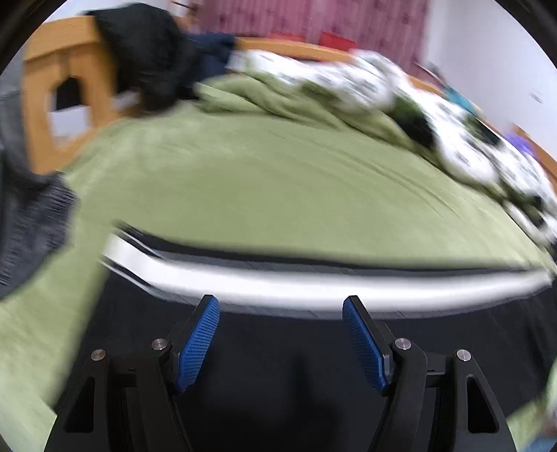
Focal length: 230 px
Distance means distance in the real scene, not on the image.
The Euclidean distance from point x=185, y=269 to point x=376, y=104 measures 640 millimeters.
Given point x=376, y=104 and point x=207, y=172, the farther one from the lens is point x=376, y=104.
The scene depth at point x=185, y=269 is 205 millimeters.
